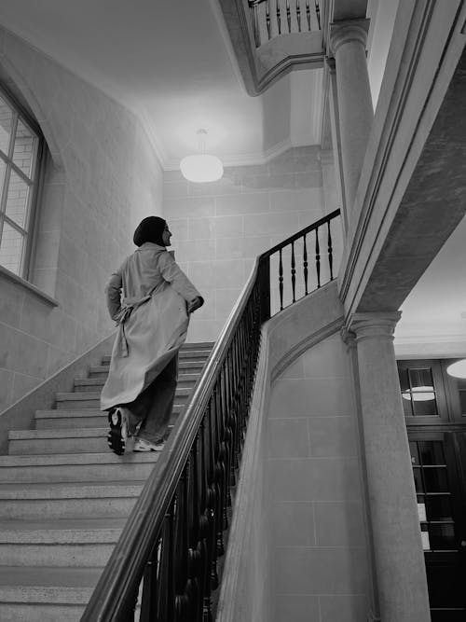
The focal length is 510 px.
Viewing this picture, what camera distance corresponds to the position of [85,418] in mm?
4035

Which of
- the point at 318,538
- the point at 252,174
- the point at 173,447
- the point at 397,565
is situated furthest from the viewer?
the point at 252,174

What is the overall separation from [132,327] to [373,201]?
1.82 metres

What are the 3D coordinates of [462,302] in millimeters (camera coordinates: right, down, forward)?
(3283, -120, 7336)

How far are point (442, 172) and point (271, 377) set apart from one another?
3268 mm

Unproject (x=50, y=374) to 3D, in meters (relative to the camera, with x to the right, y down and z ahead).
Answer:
(-1.63, 0.57, 4.61)

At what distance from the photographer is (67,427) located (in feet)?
13.3

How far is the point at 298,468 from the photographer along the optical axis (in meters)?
5.29

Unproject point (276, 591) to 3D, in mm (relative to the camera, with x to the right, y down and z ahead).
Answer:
(410, 2651, 4852)

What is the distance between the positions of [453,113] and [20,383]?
357 centimetres

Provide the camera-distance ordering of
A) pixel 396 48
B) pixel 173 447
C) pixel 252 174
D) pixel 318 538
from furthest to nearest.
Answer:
1. pixel 252 174
2. pixel 318 538
3. pixel 396 48
4. pixel 173 447

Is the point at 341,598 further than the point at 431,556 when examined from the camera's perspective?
No

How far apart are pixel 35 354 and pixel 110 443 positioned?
165 cm

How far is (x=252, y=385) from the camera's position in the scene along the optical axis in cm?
403

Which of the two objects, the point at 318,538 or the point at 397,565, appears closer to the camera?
the point at 397,565

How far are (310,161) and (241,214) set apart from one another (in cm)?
148

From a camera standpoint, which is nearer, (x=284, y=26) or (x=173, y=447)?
(x=173, y=447)

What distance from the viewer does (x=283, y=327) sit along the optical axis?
5.52 meters

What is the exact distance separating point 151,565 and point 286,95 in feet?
24.4

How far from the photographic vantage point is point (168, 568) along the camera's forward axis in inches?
54.6

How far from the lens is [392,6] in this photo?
19.4ft

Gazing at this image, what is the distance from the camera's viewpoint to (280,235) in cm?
832

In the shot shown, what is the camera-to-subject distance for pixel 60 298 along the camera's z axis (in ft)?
16.1
